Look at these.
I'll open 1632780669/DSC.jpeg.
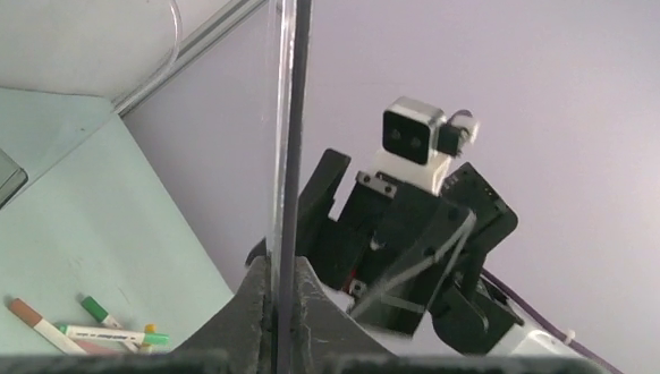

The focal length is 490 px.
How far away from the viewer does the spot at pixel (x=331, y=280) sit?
about 374 mm

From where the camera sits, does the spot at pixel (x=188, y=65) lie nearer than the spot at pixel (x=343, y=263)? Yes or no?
no

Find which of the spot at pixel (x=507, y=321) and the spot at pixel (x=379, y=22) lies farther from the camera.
the spot at pixel (x=379, y=22)

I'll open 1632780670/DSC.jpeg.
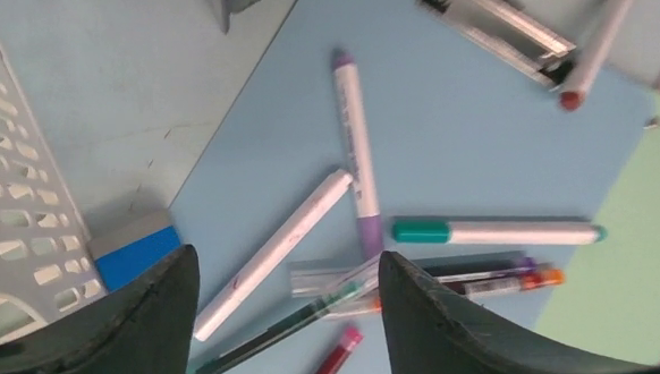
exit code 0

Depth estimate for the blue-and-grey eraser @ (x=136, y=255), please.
about 239 mm

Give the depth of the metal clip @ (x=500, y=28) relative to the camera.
about 297 mm

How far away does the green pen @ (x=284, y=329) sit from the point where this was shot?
about 258 mm

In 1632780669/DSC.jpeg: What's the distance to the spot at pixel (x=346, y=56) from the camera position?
about 795 mm

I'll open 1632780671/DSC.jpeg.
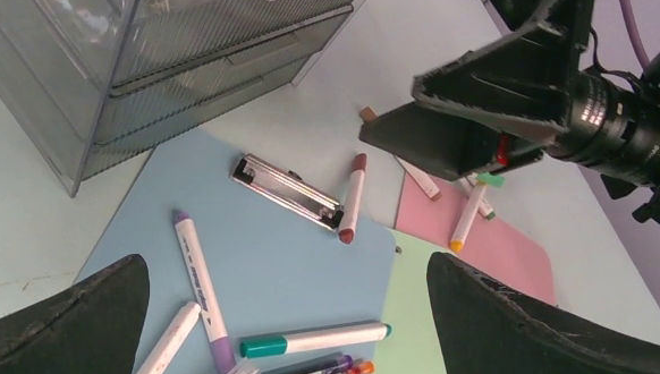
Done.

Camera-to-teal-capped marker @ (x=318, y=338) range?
about 345 mm

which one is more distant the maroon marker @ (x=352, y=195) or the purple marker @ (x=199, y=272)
the maroon marker

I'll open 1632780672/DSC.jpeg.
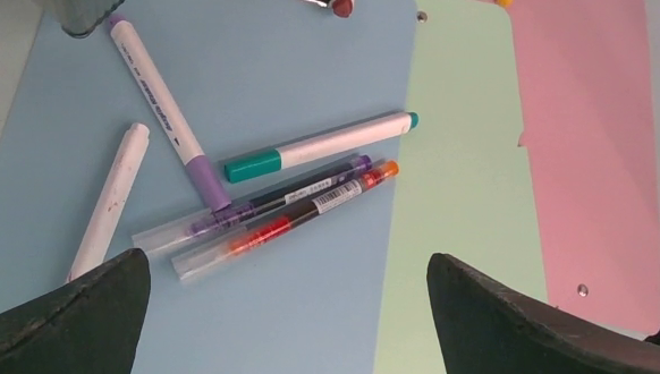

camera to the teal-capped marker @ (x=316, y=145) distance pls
about 281 mm

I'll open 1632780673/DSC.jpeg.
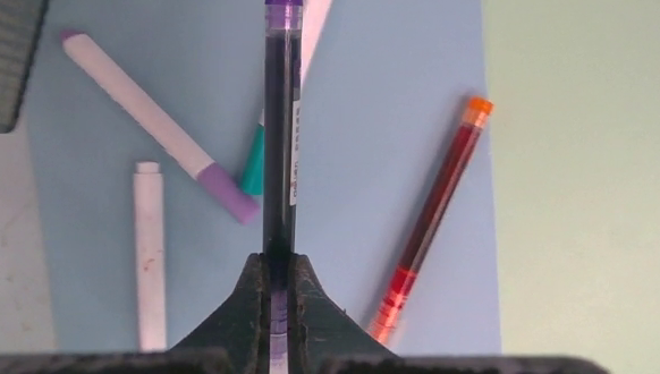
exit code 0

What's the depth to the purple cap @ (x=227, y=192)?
about 216 mm

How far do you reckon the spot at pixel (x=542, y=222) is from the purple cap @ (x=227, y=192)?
about 136 mm

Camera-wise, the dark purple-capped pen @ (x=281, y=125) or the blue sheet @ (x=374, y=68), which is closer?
the dark purple-capped pen

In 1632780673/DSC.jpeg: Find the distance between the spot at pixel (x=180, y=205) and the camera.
about 226 mm

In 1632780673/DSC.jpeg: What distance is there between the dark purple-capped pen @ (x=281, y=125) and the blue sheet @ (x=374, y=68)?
about 88 mm

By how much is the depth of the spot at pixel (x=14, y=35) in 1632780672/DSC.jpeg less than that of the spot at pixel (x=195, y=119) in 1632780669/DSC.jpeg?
600 mm

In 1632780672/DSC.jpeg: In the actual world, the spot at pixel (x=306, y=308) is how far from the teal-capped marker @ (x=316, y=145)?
about 92 mm

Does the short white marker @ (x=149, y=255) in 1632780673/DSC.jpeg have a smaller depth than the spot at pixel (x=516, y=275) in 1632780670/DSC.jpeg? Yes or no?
yes

